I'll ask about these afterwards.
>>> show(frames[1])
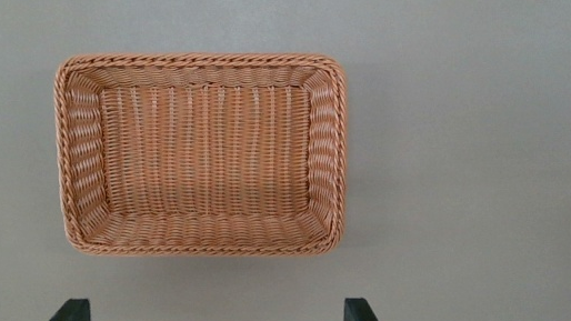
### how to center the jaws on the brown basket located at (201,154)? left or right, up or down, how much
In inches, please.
1.9 in to the left, 0.6 in up

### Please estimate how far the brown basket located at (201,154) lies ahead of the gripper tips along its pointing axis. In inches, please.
16.3 in

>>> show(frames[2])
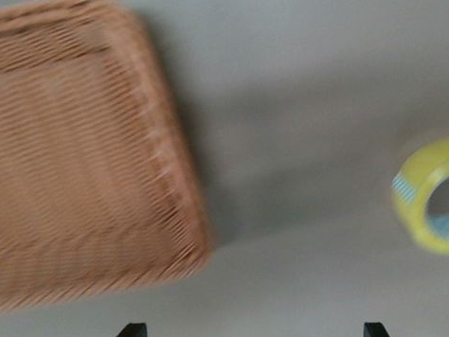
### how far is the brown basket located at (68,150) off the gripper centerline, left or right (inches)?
7.5 in to the left

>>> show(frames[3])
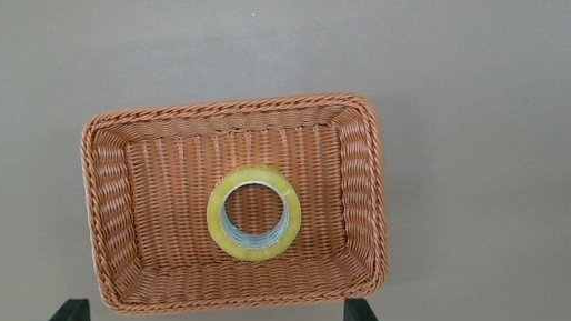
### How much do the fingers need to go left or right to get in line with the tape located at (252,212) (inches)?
0.7 in to the right

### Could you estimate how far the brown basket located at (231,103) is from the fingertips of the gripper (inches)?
13.7 in

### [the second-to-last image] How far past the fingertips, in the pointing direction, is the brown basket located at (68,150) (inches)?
7.6 in

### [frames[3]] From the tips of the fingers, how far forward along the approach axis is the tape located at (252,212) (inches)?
15.5 in

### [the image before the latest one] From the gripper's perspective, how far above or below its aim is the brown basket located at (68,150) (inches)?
3.4 in up

